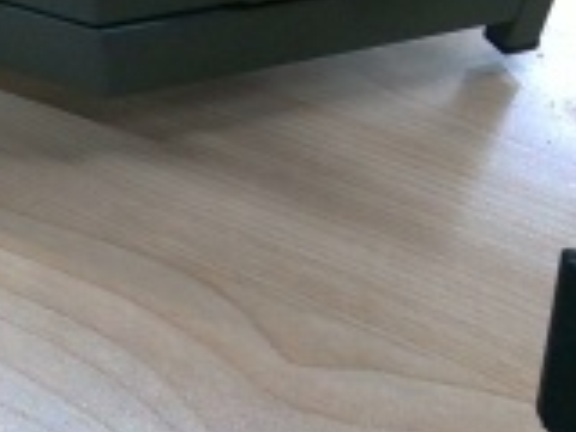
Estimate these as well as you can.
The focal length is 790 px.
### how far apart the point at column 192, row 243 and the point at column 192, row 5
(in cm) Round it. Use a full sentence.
The direct distance between the point at column 192, row 243 and the point at column 192, row 5 works out to 5 centimetres.

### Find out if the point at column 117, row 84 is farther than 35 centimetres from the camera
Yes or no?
No

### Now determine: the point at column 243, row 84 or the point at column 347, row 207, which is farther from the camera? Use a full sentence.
When the point at column 243, row 84 and the point at column 347, row 207 are compared by camera distance, the farther is the point at column 243, row 84.

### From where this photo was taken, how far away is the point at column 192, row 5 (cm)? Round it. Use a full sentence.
The distance between the lens and the point at column 192, row 5 is 18 centimetres.

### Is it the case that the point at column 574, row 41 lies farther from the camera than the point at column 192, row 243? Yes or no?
Yes

